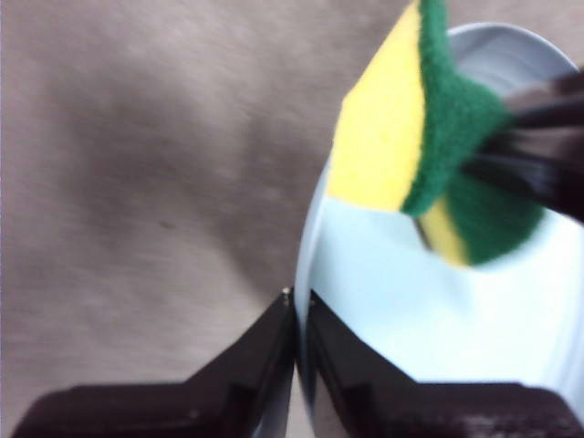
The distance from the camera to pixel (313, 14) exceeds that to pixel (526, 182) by 15.1 centimetres.
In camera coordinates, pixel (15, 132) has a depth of 22.8 centimetres.
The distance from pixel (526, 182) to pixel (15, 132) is 24.9 centimetres.
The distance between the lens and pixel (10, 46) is 23.6 centimetres.
